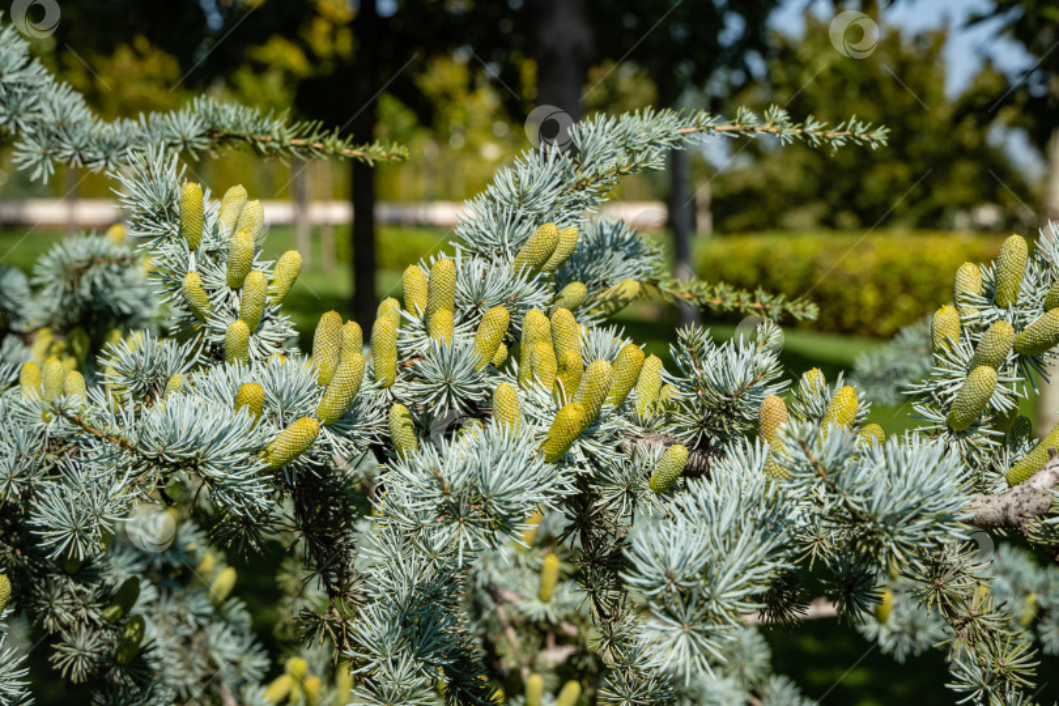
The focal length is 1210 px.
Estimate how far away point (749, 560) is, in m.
0.672
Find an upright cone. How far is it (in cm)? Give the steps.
Position in the image: (1011, 271)
Opposite edges: (1003, 306), (1017, 235)
Apparent size = sqrt((1017 - 1003)**2 + (306 - 235)**2) = 72 px
Real size ~ 4.2 cm
Distance from the camera = focal length * real size / apparent size = 1210 * 4.2 / 72 = 70.6 cm
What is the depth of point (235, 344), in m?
0.710
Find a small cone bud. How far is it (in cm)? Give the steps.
Position in the image: (532, 337)
Opposite edges: (521, 385), (539, 310)
Apparent size = sqrt((539 - 521)**2 + (385 - 310)**2) = 77 px
Real size ~ 4.5 cm
Distance from the camera = focal length * real size / apparent size = 1210 * 4.5 / 77 = 70.7 cm
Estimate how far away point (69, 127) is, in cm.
76.5
